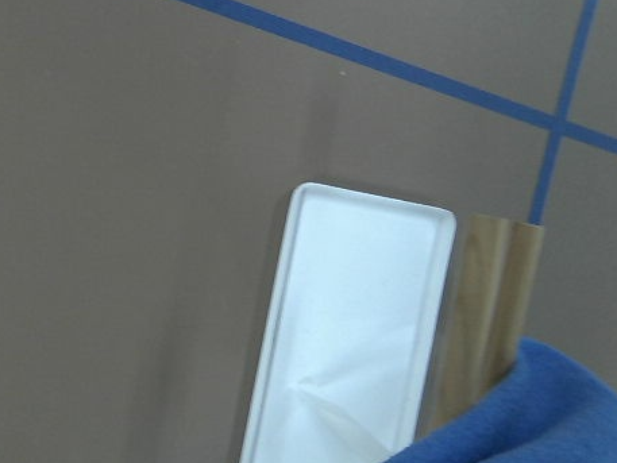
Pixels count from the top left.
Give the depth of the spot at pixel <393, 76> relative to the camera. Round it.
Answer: 0.38 m
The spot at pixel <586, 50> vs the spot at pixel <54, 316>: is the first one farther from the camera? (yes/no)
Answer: yes
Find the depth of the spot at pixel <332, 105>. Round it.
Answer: 0.36 m
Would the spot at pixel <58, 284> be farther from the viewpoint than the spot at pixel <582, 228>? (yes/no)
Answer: no
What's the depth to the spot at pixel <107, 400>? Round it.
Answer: 0.34 m
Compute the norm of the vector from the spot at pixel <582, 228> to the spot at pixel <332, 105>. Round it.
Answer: 0.20 m
